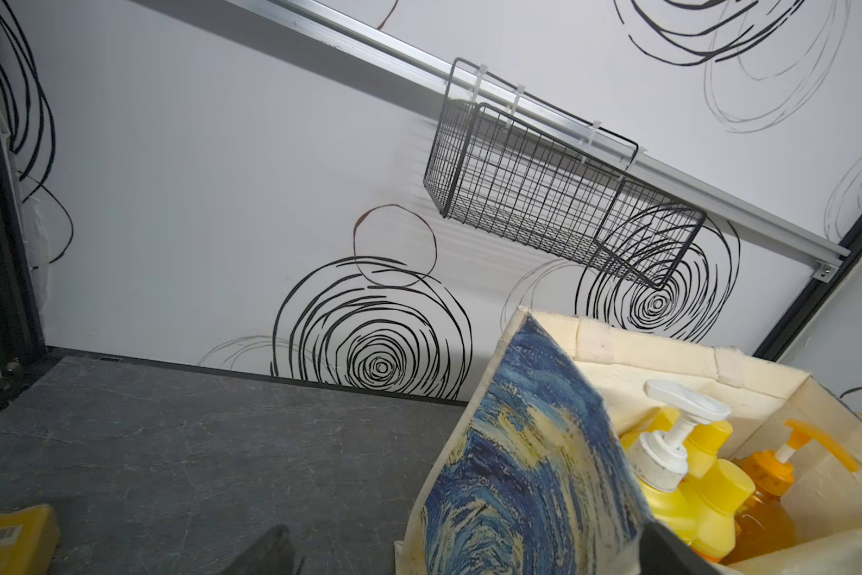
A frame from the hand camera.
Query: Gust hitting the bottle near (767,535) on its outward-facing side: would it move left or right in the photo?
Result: left
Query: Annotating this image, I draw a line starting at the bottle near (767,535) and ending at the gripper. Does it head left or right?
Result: left
